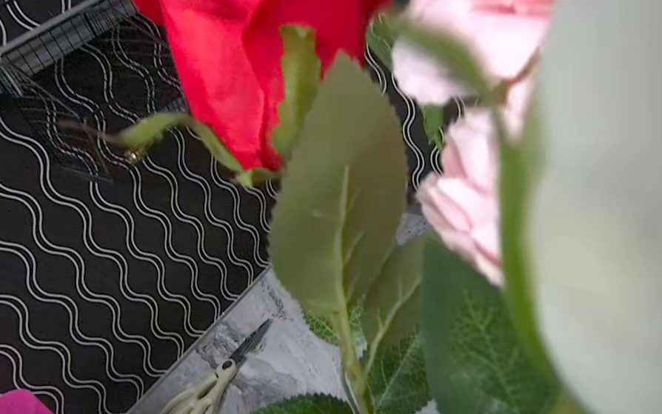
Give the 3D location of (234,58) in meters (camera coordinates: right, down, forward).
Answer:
(-0.018, -0.026, 0.102)

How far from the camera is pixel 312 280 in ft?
0.383

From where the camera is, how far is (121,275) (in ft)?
2.281

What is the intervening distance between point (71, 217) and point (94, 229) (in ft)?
0.103

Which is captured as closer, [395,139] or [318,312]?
[395,139]

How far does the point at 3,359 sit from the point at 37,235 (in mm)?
146

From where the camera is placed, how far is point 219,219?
806 mm

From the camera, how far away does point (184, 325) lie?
0.780m

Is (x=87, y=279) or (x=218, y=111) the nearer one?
(x=218, y=111)

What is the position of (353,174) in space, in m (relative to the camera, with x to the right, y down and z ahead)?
(0.005, -0.006, 0.103)

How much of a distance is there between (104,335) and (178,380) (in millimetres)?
117

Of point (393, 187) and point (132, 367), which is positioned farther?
point (132, 367)

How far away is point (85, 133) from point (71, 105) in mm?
32

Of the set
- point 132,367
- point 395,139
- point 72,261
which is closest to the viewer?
point 395,139

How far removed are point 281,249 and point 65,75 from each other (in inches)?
23.96

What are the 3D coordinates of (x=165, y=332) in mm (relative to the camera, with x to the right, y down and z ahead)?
(-253, 183, 757)

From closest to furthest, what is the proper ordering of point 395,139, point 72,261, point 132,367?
1. point 395,139
2. point 72,261
3. point 132,367

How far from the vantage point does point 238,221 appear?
2.740 feet

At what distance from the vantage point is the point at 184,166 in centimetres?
75.2

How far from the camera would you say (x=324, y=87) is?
92mm

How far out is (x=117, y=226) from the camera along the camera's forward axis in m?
0.684

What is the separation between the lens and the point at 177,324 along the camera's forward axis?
0.768 m

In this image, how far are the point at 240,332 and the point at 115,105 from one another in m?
0.320
